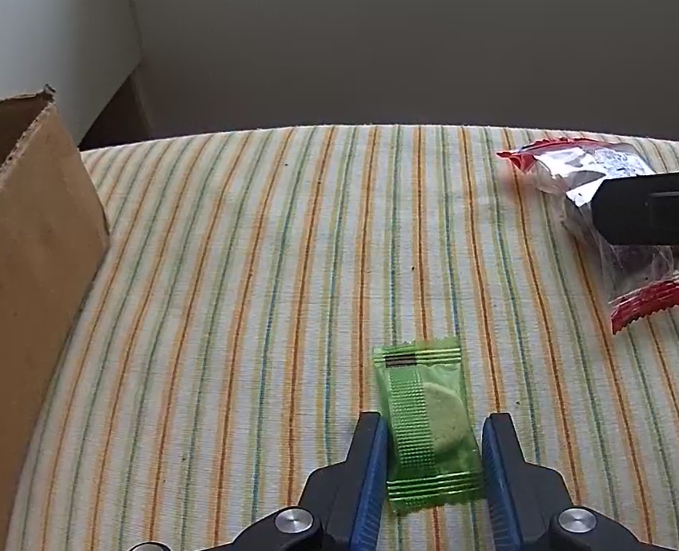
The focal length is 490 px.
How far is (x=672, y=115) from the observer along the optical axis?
0.595m

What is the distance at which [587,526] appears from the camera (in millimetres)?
68

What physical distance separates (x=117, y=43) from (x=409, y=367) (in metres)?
0.594

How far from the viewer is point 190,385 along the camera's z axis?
13.9 cm

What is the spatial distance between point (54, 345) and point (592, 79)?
683 mm

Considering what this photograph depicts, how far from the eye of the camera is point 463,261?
15.9 centimetres

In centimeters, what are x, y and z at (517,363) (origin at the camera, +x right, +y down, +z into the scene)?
(5.1, 2.5, 13.4)

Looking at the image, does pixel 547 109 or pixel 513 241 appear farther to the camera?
pixel 547 109

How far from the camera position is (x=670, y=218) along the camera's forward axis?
0.323ft

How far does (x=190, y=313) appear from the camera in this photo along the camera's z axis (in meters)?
0.155

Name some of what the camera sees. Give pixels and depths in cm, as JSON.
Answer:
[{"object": "striped tablecloth", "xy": [253, 266], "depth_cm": 16.4}, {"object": "green snack packet", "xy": [425, 410], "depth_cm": 12.5}]

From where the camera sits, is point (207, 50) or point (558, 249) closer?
point (558, 249)

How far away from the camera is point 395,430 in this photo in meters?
0.122

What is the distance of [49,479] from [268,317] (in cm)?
8.8

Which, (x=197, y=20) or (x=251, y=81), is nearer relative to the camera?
(x=197, y=20)

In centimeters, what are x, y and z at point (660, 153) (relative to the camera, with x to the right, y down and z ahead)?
(14.9, -6.1, 19.2)

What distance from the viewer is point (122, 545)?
0.359 feet

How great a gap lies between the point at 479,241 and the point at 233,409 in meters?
0.097
